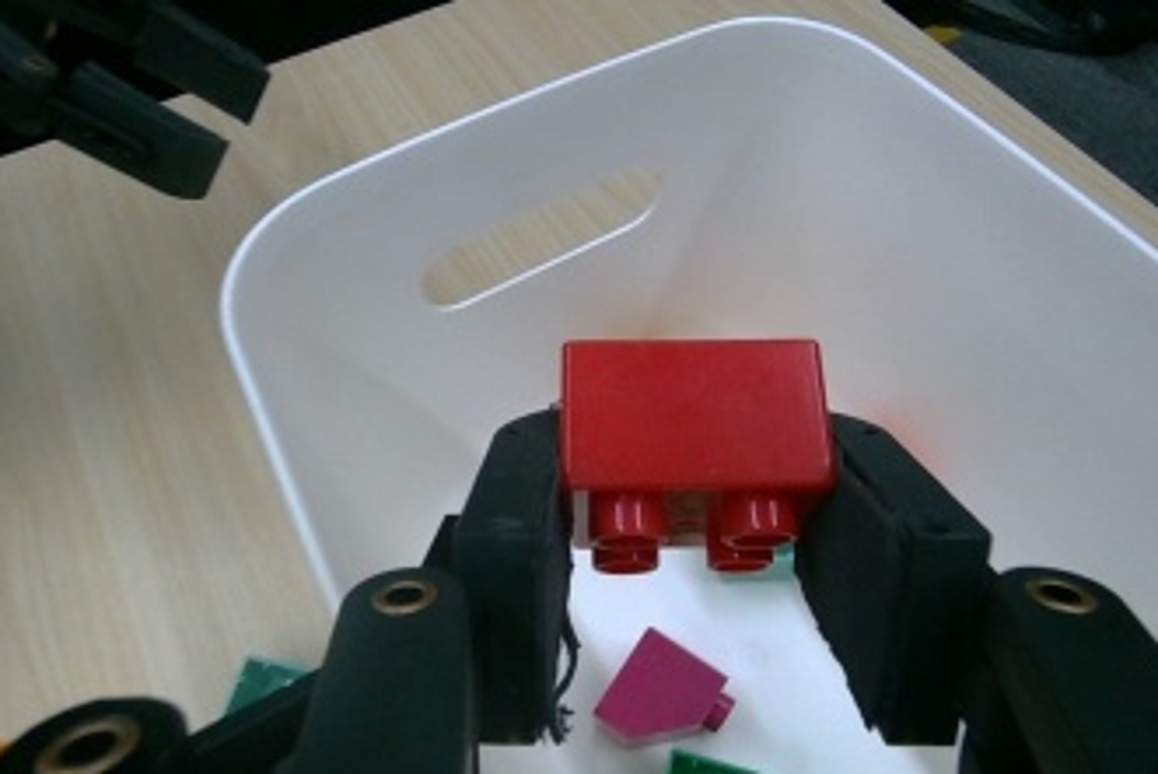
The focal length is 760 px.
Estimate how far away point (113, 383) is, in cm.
32.4
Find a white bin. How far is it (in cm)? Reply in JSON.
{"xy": [1142, 443], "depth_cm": 19.0}
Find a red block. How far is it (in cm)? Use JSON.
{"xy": [697, 453], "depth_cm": 8.8}
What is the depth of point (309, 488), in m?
0.15
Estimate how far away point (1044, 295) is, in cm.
19.5
